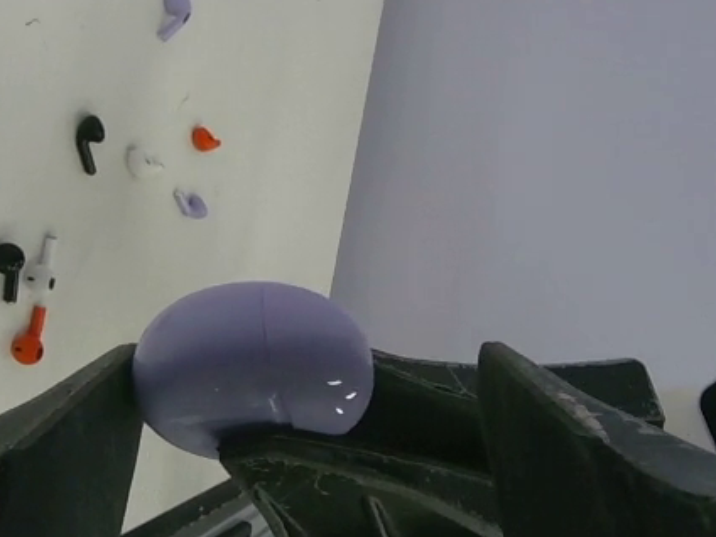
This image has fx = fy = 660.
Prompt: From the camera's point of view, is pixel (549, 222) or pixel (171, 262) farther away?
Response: pixel (549, 222)

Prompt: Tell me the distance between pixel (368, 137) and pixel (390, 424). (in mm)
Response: 716

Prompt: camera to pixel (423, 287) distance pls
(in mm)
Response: 828

